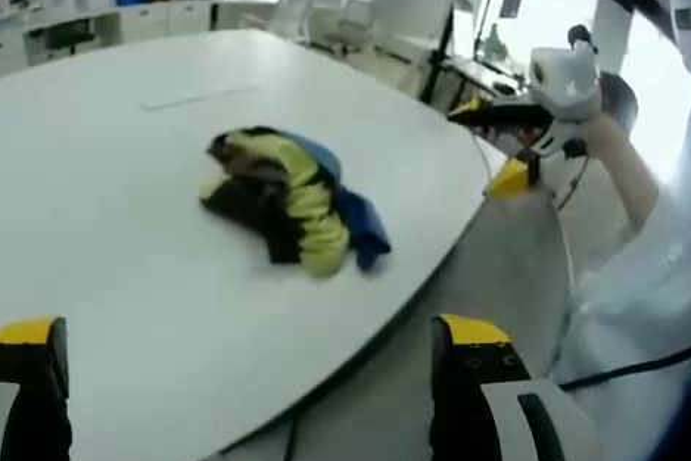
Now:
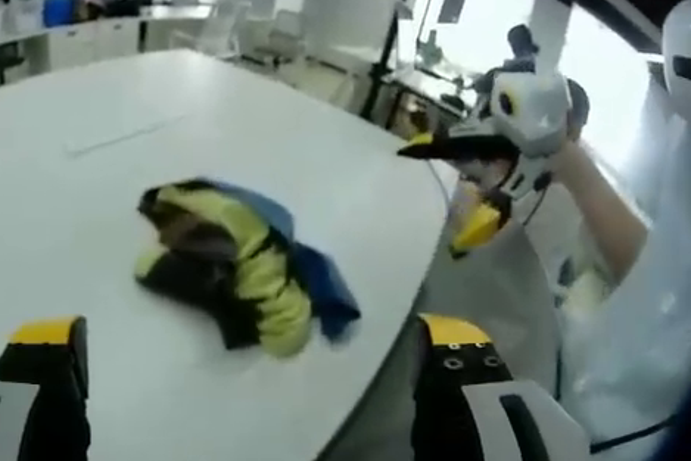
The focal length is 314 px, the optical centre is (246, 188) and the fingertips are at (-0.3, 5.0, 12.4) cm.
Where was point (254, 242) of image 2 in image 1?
[304, 175]
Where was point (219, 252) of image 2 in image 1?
[274, 176]
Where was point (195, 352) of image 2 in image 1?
[243, 265]
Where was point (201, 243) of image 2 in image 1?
[259, 170]
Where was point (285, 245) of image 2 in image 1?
[331, 183]
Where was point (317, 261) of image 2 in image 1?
[358, 203]
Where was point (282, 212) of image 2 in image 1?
[331, 157]
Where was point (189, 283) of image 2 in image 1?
[245, 204]
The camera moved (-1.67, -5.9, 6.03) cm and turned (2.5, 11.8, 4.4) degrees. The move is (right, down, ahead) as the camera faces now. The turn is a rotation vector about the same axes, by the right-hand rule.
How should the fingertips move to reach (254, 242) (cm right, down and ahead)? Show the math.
Same point in image 1: (304, 175)
Lens distortion: small
With the camera's turn undone = (304, 175) rotated by (-2.5, -11.8, -4.4) degrees = (238, 187)
Shift in y = 187 - 242 = -55 px
Pixels from centre = 187 - 188 = -1 px
Depth = (focal length · move down - pixels from centre · move ahead) / shift = (314 · (-5.9) - (-1) · 6.03) / (-55) = (-1852.6 - (-6.03)) / (-55) = -1846.57 / (-55) = 33.6 cm
Right of the camera = (x - centre x) · depth / focal length = (254 - 246) · 33.6 / 314 = 0.9 cm
Down from the camera = (y - centre y) · depth / focal length = (242 - 188) · 33.6 / 314 = 5.8 cm
From the fingertips = (right, down, depth) - fingertips = (0.9, 5.8, 33.6) - (-0.3, 5.0, 12.4) = (1.2, 0.8, 21.2) cm
Between the fingers? no
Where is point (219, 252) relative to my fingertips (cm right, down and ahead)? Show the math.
Same point in image 1: (274, 176)
Lens distortion: small
With the camera's turn undone = (274, 176) rotated by (-2.5, -11.8, -4.4) degrees = (209, 190)
Shift in y = 190 - 252 = -62 px
Pixels from centre = 190 - 188 = 2 px
Depth = (focal length · move down - pixels from centre · move ahead) / shift = (314 · (-5.9) - 2 · 6.03) / (-62) = (-1852.6 - 12.06) / (-62) = -1864.66 / (-62) = 30.1 cm
Right of the camera = (x - centre x) · depth / focal length = (219 - 246) · 30.1 / 314 = -2.6 cm
Down from the camera = (y - centre y) · depth / focal length = (252 - 188) · 30.1 / 314 = 6.1 cm
From the fingertips = (right, down, depth) - fingertips = (-2.6, 6.1, 30.1) - (-0.3, 5.0, 12.4) = (-2.3, 1.1, 17.7) cm
Between the fingers? no
